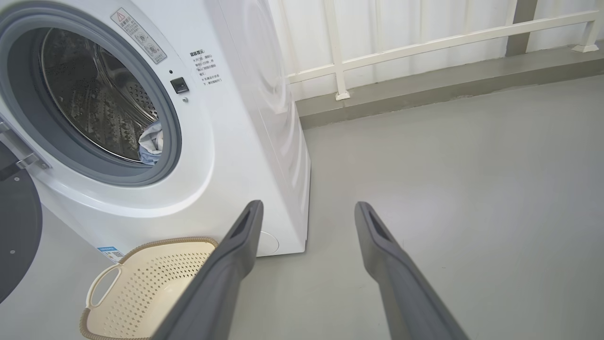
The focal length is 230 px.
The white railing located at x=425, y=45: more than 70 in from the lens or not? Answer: no
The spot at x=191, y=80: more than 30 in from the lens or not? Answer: no
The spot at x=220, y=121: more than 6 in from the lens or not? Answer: yes
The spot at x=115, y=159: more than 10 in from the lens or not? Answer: yes
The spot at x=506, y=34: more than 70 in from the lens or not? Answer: no
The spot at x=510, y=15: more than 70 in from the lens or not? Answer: no
